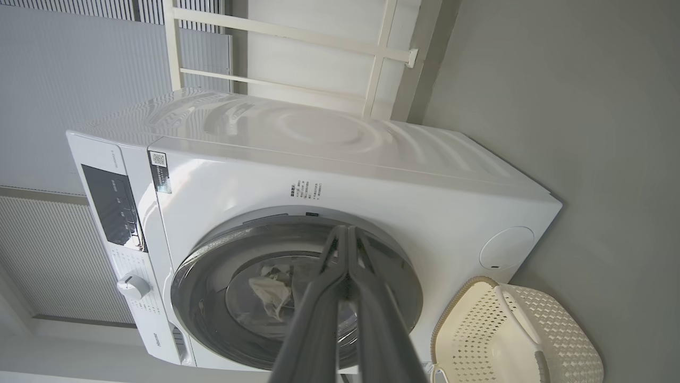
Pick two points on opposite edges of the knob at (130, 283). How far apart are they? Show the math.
Actual size ≈ 5.0 cm
Endpoints: (123, 276), (143, 296)
Size in pixels = √((143 − 123)² + (296 − 276)²) = 28 px
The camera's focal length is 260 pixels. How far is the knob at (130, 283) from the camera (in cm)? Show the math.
Depth = focal length × actual size / size in pixels = 260 × 5.0 / 28 = 46.4 cm
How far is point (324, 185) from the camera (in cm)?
38.6
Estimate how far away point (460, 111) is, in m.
0.81
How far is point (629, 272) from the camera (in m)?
0.34
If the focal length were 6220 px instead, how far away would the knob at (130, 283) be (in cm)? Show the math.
Depth = focal length × actual size / size in pixels = 6220 × 5.0 / 28 = 1110.7 cm
